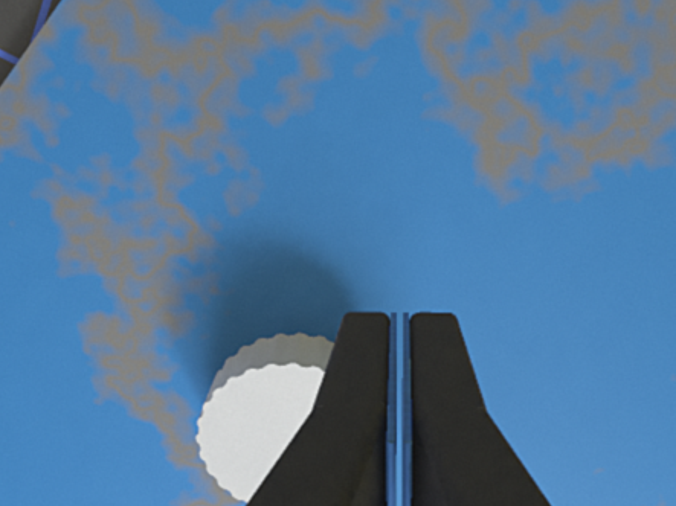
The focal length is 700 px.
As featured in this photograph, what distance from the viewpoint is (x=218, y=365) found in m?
0.167

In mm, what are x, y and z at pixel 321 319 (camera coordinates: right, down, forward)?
(-4, 15, 159)

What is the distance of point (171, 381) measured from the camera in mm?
170

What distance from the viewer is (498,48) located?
0.432 ft

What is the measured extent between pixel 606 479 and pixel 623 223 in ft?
0.229

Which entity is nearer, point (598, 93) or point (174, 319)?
point (598, 93)

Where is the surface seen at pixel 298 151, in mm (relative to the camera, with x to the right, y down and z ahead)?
(-8, -20, 143)

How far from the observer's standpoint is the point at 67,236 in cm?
15.6

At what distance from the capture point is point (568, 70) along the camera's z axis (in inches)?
5.20

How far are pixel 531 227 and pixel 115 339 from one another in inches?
3.82

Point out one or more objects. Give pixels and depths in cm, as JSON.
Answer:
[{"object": "cap", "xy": [258, 407], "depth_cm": 15.6}]

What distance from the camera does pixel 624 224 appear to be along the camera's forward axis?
0.472 ft

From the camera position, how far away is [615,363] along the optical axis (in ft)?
0.519

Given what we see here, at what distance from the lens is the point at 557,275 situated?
0.492ft

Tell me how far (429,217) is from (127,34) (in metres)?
0.068

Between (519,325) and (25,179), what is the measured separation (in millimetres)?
110
